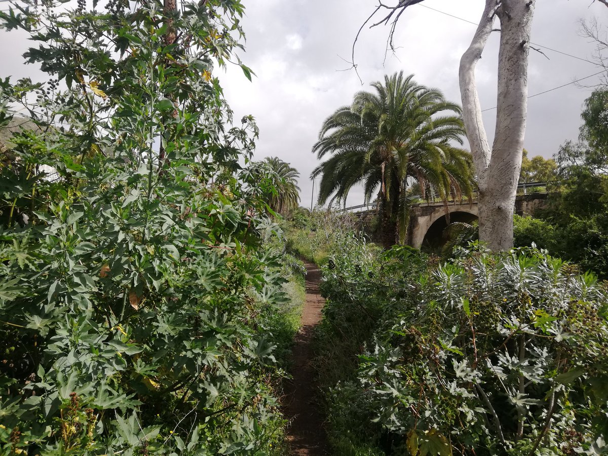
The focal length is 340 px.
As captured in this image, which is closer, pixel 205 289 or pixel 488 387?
pixel 205 289

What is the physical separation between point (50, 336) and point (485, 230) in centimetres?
434

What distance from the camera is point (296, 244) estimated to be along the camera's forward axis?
22094mm

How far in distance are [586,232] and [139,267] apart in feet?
38.8

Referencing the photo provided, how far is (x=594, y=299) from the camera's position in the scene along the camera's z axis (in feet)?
8.14

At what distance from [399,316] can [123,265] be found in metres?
2.22

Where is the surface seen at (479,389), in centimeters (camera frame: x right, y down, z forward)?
(134, 124, 259)

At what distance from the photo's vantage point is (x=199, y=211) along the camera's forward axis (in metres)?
1.83

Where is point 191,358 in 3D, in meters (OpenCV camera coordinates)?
(-0.57, 0.66, 1.71)

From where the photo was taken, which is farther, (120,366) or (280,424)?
(280,424)

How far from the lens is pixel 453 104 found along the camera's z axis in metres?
10.8

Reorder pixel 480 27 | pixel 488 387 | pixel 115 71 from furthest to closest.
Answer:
pixel 480 27 > pixel 488 387 > pixel 115 71

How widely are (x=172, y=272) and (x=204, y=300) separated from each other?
297 millimetres

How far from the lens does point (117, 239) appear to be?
56.4 inches

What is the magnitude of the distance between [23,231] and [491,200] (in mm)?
4421

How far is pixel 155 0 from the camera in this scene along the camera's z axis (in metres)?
2.21

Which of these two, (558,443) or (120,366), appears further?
(558,443)

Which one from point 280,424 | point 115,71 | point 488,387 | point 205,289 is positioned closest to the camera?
point 205,289

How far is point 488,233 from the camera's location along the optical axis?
4152 mm

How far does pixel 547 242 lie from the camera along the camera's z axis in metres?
10.4

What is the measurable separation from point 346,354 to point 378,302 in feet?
2.82

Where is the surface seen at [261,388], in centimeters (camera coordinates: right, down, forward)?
(-34, 127, 270)

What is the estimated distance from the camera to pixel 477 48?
178 inches
